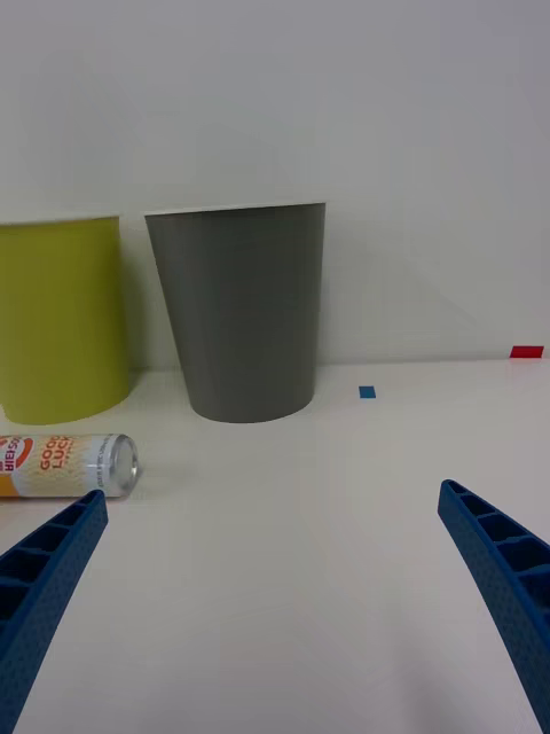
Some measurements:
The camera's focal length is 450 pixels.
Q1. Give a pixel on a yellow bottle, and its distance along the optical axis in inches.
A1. no yellow bottle visible

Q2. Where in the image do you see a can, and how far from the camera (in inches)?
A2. 67,466, 14.2 in

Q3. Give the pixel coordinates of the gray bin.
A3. 243,310

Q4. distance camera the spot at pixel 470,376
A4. about 23.3 in

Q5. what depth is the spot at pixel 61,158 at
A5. about 22.8 in

